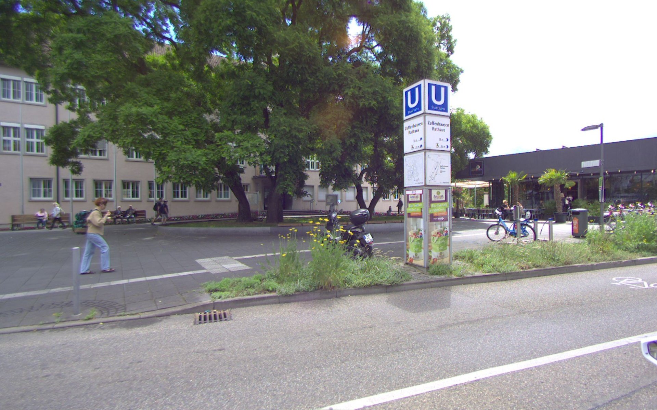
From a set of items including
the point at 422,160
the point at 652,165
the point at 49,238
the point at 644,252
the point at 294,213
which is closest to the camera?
the point at 422,160

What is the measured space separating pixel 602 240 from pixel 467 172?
16777mm

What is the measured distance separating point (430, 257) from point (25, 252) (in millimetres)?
11638

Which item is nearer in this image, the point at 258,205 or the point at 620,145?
the point at 620,145

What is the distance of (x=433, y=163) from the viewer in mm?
7388

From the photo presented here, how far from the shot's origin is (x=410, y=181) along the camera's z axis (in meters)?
7.60

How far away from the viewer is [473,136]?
20710mm

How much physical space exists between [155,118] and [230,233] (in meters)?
5.07

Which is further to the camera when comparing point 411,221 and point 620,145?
point 620,145

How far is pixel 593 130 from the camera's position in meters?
11.9

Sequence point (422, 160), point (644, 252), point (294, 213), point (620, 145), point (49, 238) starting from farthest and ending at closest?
point (294, 213)
point (620, 145)
point (49, 238)
point (644, 252)
point (422, 160)

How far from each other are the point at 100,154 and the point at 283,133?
23.2 meters

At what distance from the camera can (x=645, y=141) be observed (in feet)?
59.2

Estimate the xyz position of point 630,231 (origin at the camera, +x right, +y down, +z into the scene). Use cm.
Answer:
(972, 74, 1094)

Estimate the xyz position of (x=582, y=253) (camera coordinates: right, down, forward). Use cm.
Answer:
(673, 118, 900)

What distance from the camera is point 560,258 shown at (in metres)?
8.33

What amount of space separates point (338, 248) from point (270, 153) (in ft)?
21.8

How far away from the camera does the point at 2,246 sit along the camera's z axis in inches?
434

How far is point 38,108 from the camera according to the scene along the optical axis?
24935 millimetres

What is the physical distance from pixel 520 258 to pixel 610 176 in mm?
24895

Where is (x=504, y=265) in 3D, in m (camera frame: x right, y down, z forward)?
(3.88, 1.25, 7.52)

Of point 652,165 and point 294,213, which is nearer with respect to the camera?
point 652,165

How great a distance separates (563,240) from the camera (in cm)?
1024
